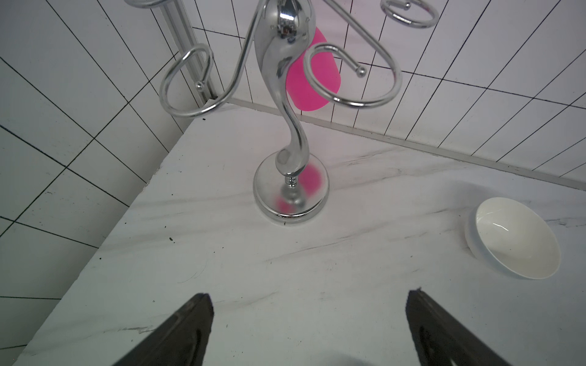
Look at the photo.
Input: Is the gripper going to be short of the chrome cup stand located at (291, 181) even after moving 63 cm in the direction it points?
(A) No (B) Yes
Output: A
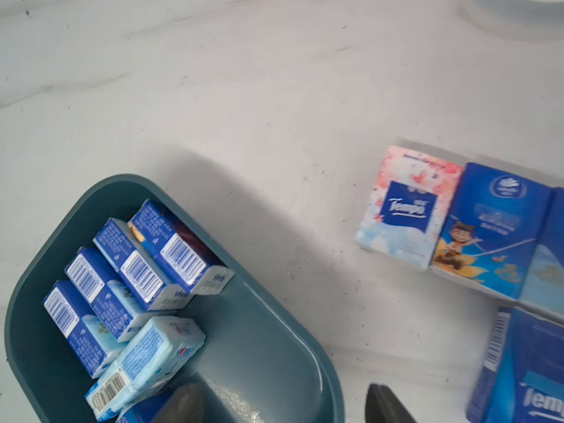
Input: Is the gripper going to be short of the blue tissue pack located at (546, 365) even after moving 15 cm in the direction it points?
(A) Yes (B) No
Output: B
